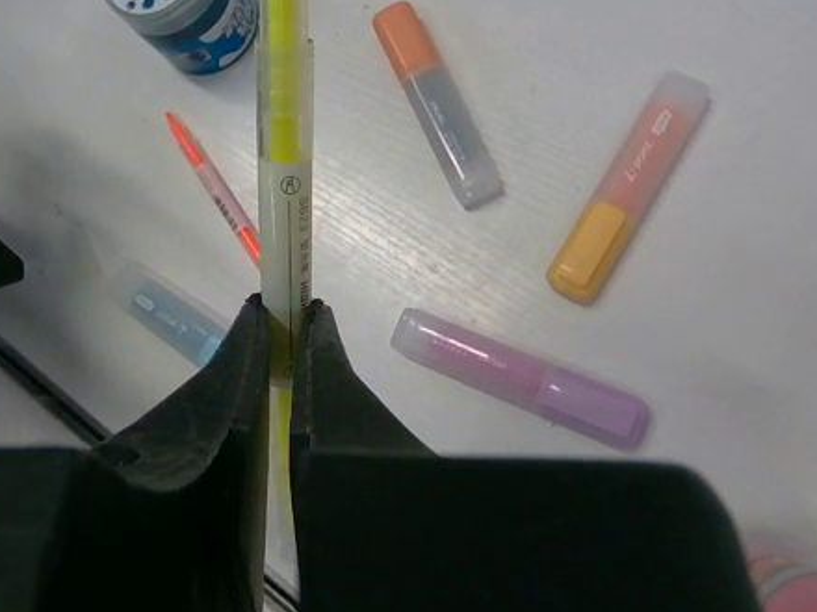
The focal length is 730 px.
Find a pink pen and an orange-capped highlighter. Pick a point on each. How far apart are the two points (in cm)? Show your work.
Pink pen: pixel (563, 395), depth ~ 32.5 cm
Orange-capped highlighter: pixel (580, 271), depth ~ 33.4 cm
Difference in the image plane ~ 5.6 cm
Depth difference = 33.4 - 32.5 = 0.9 cm
Total distance = sqrt(difference in the image plane**2 + depth difference**2) = sqrt(5.6**2 + 0.9**2) = 5.7 cm
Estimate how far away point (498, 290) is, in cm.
35.7
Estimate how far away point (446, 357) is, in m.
0.35
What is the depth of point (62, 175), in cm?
45.6
